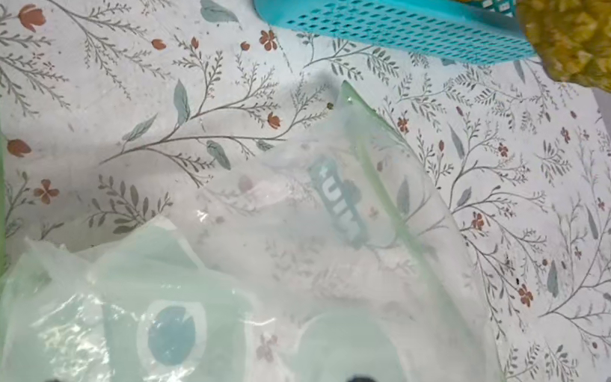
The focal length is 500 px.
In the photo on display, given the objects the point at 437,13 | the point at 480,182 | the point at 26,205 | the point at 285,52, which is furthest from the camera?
the point at 480,182

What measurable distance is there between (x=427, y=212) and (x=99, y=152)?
25.7 centimetres

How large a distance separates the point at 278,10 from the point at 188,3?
0.203 feet

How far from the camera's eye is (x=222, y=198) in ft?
1.015

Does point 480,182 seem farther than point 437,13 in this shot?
Yes

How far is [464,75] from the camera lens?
490 mm

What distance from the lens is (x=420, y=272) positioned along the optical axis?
39.9 centimetres

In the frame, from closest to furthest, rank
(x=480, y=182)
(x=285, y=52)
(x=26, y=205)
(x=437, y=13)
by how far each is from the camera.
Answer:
(x=26, y=205)
(x=437, y=13)
(x=285, y=52)
(x=480, y=182)

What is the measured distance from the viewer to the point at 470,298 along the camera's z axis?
1.394 feet

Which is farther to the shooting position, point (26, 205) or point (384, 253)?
point (384, 253)

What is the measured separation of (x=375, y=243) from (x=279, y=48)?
5.84 inches

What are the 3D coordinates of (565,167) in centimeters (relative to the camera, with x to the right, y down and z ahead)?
(25.3, -2.7, 55.5)

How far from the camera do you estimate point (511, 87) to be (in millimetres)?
530

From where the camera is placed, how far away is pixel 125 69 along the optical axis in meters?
0.284

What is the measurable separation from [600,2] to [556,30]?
2.7 cm

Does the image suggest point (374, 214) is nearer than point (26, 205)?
No

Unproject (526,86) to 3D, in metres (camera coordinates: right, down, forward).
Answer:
(0.220, -0.104, 0.548)

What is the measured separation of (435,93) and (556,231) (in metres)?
0.174

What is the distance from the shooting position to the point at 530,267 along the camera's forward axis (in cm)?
48.1

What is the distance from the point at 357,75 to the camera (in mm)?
403

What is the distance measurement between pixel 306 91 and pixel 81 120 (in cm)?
16.5

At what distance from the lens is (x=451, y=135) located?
45.5cm

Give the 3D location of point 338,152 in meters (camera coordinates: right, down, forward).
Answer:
(0.020, -0.028, 0.373)
